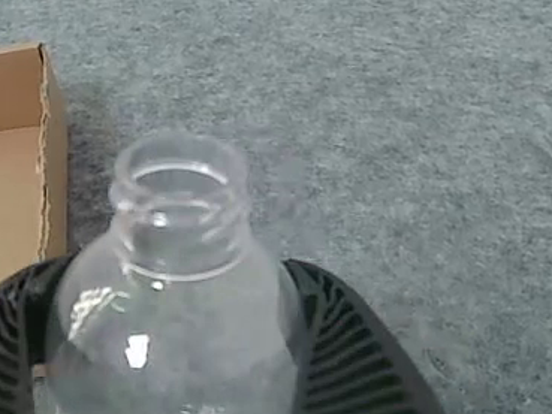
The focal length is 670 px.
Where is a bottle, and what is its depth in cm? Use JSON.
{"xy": [172, 338], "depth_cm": 10.3}
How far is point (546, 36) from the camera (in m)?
0.39
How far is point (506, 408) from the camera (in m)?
0.25
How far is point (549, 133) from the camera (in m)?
0.34
